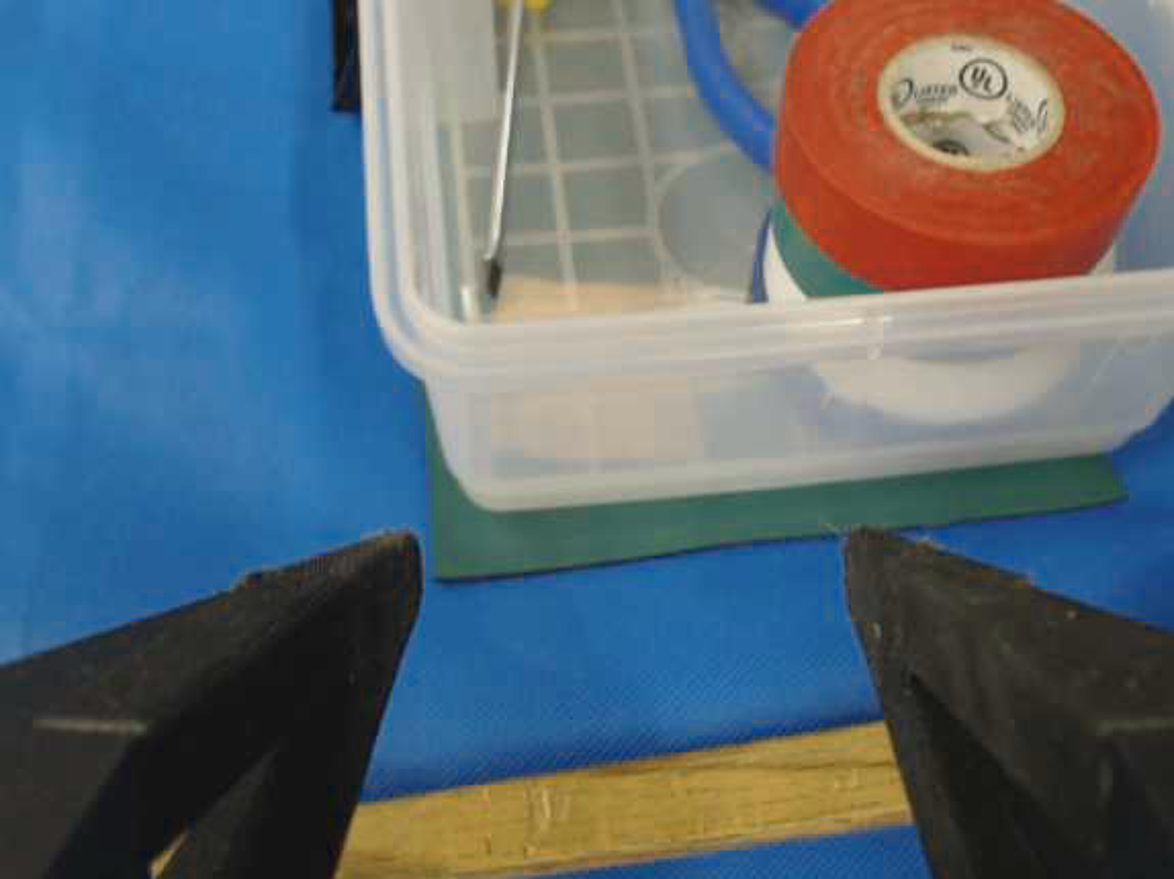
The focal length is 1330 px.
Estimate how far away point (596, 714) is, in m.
0.28
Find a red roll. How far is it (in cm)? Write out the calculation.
Location: (952, 164)
Edge pixels: (778, 145), (1158, 145)
Size in pixels = 1158 - 778 = 380 px
True size ~ 7.3 cm
Distance = focal length * true size / size in pixels = 1330 * 7.3 / 380 = 25.6 cm
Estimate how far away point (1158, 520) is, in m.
0.31
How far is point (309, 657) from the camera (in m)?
0.12
